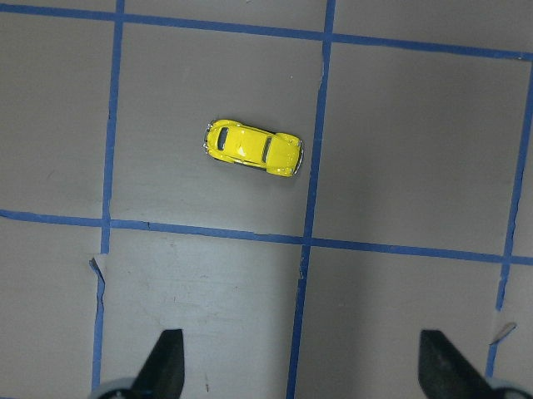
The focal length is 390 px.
What would it take, sideways and vertically, for the arm to point at the yellow beetle car? Answer in a sentence.
Pointing the fingers straight at the yellow beetle car calls for a shift of 5.3 cm to the left and 9.4 cm up.
From the fingertips, how far forward (along the gripper axis) is the yellow beetle car? Answer in a sentence.
Moving straight along its axis, the tool tip reaches the level of the yellow beetle car after 27.7 cm.
